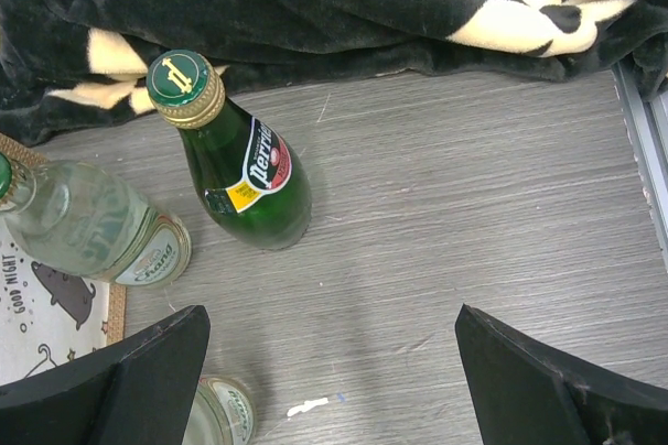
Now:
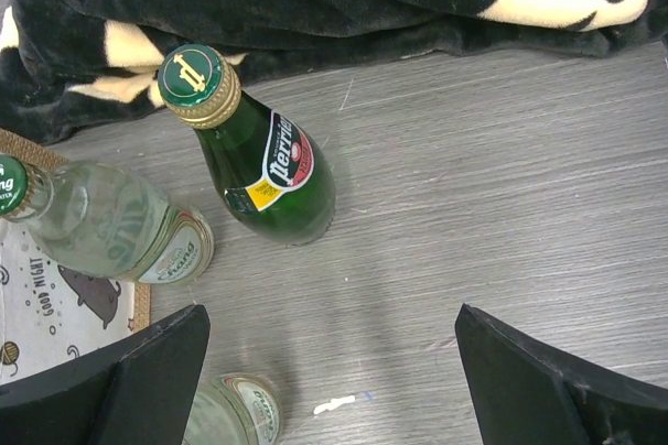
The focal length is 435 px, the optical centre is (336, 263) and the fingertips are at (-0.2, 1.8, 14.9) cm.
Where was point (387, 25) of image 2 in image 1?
[362, 44]
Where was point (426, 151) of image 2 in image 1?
[398, 163]
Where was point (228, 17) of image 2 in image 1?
[211, 30]
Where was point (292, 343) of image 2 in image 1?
[267, 346]
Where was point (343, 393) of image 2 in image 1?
[316, 395]
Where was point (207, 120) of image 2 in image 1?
[192, 120]
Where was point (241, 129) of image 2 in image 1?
[223, 132]
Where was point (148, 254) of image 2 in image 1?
[126, 254]
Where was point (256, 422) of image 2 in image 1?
[231, 421]
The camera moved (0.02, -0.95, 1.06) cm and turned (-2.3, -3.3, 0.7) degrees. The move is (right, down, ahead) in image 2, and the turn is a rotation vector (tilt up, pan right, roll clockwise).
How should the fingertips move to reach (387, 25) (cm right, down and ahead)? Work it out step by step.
Match in image 1: (362, 44)
Lens distortion: small
Corrected for the turn = (362, 44) rotated by (2.3, 3.3, -0.7) degrees = (385, 20)
Shift in y = 20 - 25 = -5 px, too small to triangulate
Depth by eye ≈ 30.0 cm
Right of the camera ≈ 3.5 cm
Down from the camera ≈ -16.6 cm
From the fingertips = (right, down, depth) - fingertips = (3.5, -16.6, 30.0) - (-0.2, 1.8, 14.9) = (3.7, -18.4, 15.1) cm
Is that point where the fingertips would close? no
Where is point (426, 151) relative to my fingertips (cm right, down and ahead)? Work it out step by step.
Match in image 1: (398, 163)
Lens distortion: small
Corrected for the turn = (398, 163) rotated by (2.3, 3.3, -0.7) degrees = (423, 142)
Shift in y = 142 - 151 = -9 px, too small to triangulate
Depth by eye ≈ 32.9 cm
Right of the camera = (x - centre x) × depth / focal length = (426 - 336) × 32.9 / 435 = 6.8 cm
Down from the camera = (y - centre y) × depth / focal length = (151 - 263) × 32.9 / 435 = -8.5 cm
From the fingertips = (right, down, depth) - fingertips = (6.8, -8.5, 32.9) - (-0.2, 1.8, 14.9) = (7.0, -10.3, 18.0) cm
Is that point where the fingertips would close? no
